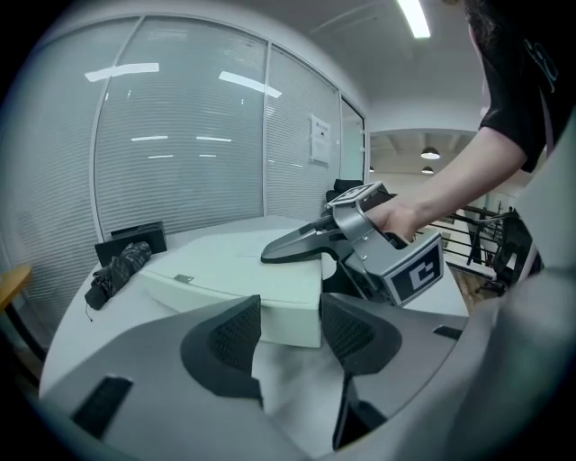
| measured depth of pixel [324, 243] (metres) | 0.150 |
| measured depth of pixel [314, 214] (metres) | 1.392 |
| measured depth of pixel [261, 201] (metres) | 0.962 |
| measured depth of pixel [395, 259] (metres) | 0.083 |
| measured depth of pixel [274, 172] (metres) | 0.983 |
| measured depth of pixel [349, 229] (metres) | 0.128 |
